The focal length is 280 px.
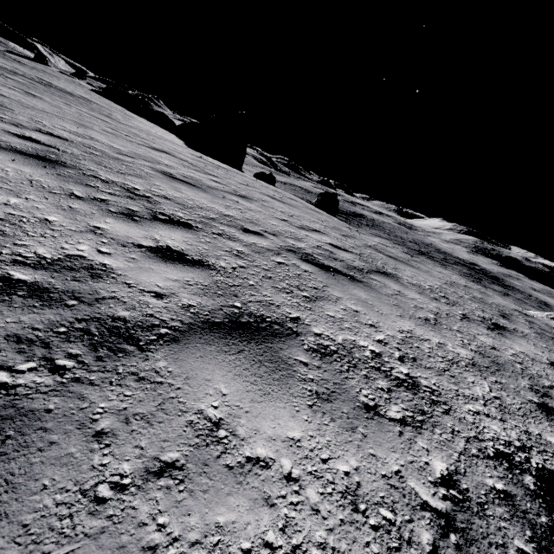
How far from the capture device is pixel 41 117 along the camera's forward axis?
21.9 feet

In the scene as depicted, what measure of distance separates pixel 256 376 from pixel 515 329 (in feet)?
19.9

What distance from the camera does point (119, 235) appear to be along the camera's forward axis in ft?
8.79

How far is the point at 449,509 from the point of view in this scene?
1.36 metres

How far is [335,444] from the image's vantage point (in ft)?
4.75

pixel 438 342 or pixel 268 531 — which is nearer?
pixel 268 531

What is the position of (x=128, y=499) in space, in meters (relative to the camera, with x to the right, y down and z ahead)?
(-0.50, 0.76, 0.94)

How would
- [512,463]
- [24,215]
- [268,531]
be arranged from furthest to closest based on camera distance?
[24,215] → [512,463] → [268,531]

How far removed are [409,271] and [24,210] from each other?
6.91 metres

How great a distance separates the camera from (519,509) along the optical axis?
1513 mm

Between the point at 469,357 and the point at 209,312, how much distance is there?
9.91 feet

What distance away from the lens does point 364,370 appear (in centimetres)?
215

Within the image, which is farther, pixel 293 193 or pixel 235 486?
pixel 293 193

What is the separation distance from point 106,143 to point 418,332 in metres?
7.90

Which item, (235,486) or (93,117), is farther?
(93,117)

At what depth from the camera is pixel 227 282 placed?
2.62 metres

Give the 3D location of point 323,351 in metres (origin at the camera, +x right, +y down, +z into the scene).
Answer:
(0.36, 0.59, 2.18)

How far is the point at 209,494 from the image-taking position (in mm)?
1040

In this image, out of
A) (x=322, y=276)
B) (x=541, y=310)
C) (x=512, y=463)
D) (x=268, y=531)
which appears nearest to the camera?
(x=268, y=531)

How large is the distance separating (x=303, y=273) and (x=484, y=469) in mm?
2470

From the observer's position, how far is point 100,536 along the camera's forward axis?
2.75ft

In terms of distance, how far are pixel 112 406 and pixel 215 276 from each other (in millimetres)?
1559

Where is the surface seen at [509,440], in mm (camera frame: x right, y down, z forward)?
(1714, 1203, 2043)
